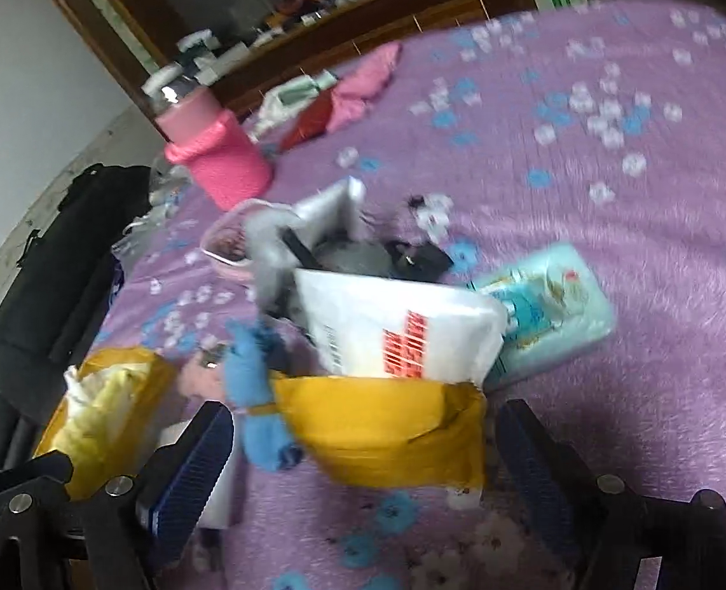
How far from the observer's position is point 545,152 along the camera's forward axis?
0.802 feet

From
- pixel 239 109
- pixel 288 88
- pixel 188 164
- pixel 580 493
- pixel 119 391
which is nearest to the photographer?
pixel 580 493

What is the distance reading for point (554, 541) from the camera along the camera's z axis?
0.065m

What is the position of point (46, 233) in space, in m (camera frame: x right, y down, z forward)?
(-1.102, -0.218, 1.022)

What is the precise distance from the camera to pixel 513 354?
14.9 cm

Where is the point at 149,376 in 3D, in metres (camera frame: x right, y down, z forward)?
(-0.142, 0.053, 0.228)

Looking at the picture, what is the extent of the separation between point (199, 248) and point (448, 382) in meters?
0.357

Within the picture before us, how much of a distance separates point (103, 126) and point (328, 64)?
1.092m

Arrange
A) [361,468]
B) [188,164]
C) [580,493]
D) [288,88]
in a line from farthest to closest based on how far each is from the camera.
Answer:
[288,88], [188,164], [361,468], [580,493]

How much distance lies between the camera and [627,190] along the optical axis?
0.189 meters

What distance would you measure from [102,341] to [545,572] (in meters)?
0.464

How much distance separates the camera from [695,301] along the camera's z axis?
13.2 centimetres

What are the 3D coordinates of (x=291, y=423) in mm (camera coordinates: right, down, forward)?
(-25, 44, 128)

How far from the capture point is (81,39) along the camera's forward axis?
43.71 inches

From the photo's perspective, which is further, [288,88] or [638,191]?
[288,88]

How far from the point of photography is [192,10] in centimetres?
110.0

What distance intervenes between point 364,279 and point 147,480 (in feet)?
0.282

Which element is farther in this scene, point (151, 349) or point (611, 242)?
point (151, 349)

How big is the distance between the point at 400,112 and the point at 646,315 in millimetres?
330

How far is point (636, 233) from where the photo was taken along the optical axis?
0.169 metres

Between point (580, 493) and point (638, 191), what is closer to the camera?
point (580, 493)

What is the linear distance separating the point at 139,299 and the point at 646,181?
1.587 ft

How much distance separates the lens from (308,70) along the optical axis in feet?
3.500
